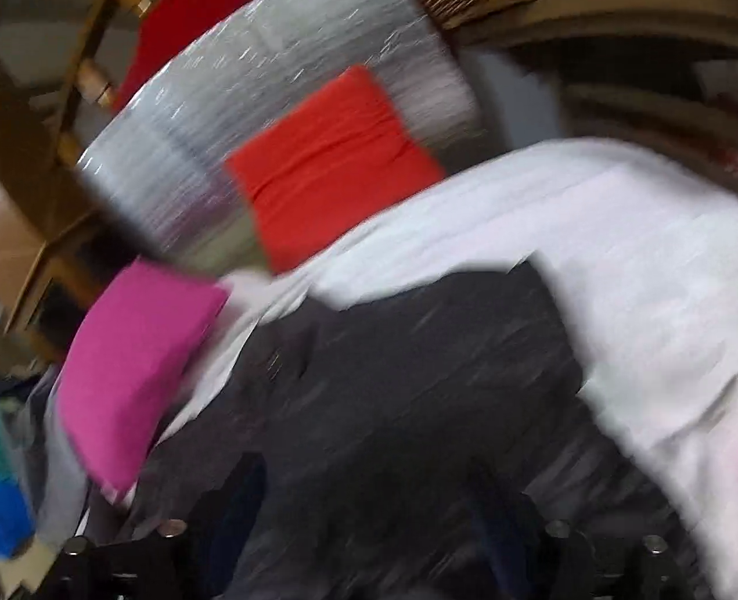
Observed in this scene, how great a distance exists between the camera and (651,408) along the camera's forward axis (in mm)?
162

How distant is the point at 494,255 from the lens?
35.5 centimetres

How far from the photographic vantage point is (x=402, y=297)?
0.345 metres

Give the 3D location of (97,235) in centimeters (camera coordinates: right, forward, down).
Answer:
(-79.8, 83.1, -23.3)

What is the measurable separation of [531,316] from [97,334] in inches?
25.51

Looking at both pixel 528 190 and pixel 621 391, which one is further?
pixel 528 190

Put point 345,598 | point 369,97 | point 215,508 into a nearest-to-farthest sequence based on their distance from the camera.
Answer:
point 215,508 → point 345,598 → point 369,97

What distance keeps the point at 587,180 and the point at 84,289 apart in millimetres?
1102

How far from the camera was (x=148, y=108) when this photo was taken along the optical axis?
69.3cm

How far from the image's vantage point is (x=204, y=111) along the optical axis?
2.425 feet

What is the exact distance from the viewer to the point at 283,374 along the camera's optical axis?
354 millimetres

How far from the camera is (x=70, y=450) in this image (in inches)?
18.52

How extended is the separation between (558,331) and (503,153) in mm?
774

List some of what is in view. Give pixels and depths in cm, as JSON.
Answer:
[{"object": "orange-red cushion", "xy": [332, 162], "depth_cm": 69.3}, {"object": "jacket", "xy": [413, 371], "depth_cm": 25.1}, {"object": "silver foil-covered panel", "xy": [251, 98], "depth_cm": 74.1}]

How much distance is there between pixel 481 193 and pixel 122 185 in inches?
36.13

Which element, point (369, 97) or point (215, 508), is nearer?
point (215, 508)

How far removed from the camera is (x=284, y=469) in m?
0.250

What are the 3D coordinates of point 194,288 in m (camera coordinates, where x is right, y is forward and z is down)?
(-0.258, 0.489, -0.025)
